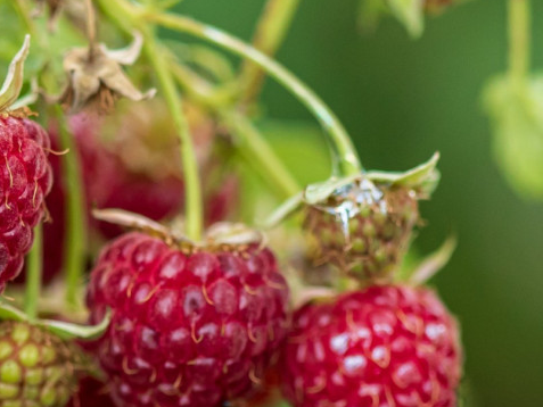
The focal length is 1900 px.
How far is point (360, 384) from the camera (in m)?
0.207
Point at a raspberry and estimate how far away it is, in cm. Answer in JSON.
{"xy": [184, 330], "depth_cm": 20.1}
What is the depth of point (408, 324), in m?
0.211
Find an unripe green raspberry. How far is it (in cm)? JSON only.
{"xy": [15, 383], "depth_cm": 19.9}
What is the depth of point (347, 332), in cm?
20.9
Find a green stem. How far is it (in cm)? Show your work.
Pixel: (281, 76)
Edge pixels: (162, 13), (361, 164)
Span in pixels = √((361 - 162)² + (164 - 13)²) = 250 px
True span ≈ 2.8 cm
Depth = focal length · true span / span in pixels = 1900 · 2.8 / 250 = 21.3 cm
